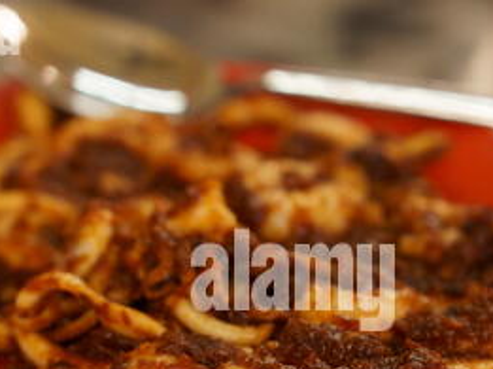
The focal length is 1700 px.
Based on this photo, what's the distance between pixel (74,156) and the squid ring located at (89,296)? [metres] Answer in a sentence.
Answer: The squid ring located at (89,296) lies at a distance from pixel (74,156) of about 0.100 m.
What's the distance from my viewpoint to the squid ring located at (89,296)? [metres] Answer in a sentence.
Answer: The range from the camera to the squid ring located at (89,296) is 0.408 m.
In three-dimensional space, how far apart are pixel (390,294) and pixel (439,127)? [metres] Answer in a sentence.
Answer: The direct distance between pixel (390,294) and pixel (439,127) works out to 0.126 m.
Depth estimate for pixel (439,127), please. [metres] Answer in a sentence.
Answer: The distance from the camera to pixel (439,127) is 0.525 m.
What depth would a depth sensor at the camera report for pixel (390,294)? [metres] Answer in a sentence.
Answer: Looking through the camera, pixel (390,294) is about 0.412 m away.
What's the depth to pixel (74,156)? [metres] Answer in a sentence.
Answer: The distance from the camera to pixel (74,156) is 0.498 m.
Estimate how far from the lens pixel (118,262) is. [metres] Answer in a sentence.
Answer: The camera is separated from pixel (118,262) by 0.428 m.
